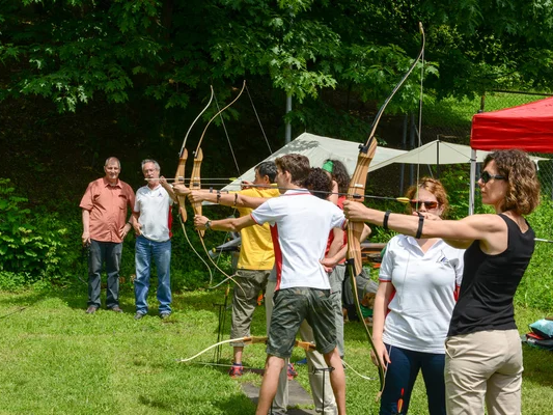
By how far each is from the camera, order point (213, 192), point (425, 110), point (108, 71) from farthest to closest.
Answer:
point (425, 110)
point (108, 71)
point (213, 192)

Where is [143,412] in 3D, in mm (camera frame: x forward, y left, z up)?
(5265, 900, -1389)

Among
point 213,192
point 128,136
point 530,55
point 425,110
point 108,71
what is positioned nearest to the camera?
point 213,192

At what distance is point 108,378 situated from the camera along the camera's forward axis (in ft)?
20.0

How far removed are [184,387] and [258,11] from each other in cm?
630

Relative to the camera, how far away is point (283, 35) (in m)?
10.5

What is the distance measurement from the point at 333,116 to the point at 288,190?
7.53m

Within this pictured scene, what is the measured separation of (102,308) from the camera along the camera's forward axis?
9.22 meters

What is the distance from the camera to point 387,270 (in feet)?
12.9

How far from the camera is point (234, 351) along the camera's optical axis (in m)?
6.31

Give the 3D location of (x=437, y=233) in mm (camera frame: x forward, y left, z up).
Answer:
(3002, -622, -102)

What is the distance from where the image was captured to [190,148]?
42.8 feet

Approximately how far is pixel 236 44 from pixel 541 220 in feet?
18.4

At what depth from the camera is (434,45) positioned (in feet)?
43.1

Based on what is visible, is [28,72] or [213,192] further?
[28,72]

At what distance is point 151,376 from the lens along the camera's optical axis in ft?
20.3

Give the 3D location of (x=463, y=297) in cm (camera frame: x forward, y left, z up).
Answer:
(325, -78, -38)

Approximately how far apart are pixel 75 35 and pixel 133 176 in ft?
10.8

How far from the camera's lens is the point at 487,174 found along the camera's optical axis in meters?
3.23

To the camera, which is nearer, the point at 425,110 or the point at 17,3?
the point at 17,3

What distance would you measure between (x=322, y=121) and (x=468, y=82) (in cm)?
239

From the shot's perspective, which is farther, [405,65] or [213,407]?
[405,65]

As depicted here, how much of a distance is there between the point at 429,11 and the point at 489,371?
8.51 m
